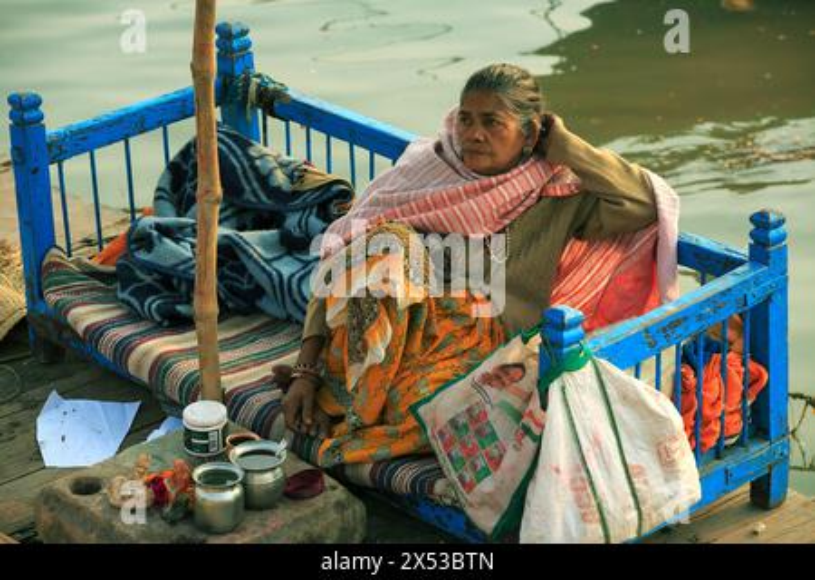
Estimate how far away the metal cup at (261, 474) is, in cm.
614.9
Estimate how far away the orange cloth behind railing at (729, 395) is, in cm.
663.0
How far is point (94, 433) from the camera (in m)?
7.460
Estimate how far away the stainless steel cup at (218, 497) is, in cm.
601.0
